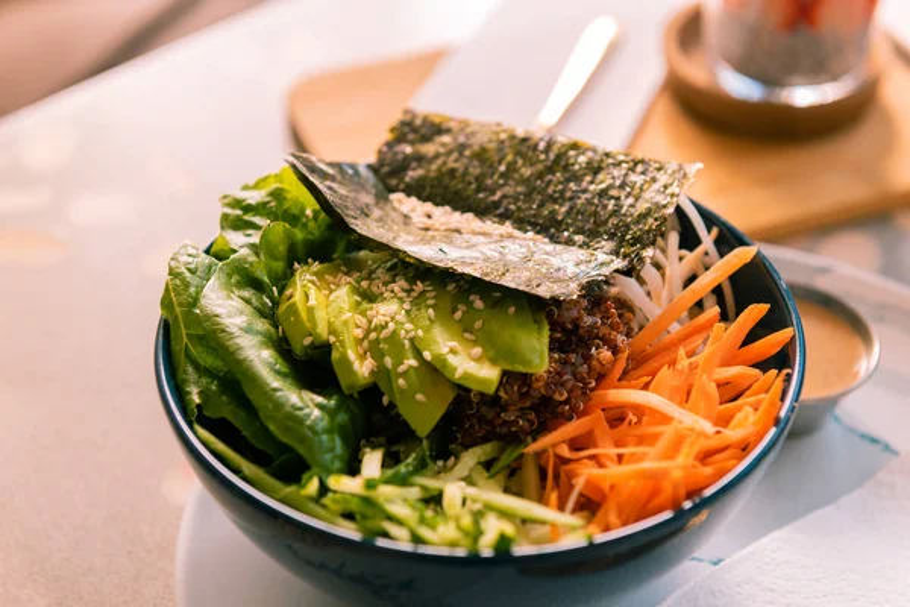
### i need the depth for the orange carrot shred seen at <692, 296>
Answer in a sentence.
The camera is 43.5cm from the orange carrot shred seen at <692, 296>.

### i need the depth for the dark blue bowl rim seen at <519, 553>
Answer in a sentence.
The camera is 35.5cm from the dark blue bowl rim seen at <519, 553>.

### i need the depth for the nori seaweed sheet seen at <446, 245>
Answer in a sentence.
The camera is 43.4cm from the nori seaweed sheet seen at <446, 245>.

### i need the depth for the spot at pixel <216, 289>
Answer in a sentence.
The camera is 41.5cm from the spot at pixel <216, 289>.

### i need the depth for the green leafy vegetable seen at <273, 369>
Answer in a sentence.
The camera is 40.0cm from the green leafy vegetable seen at <273, 369>.

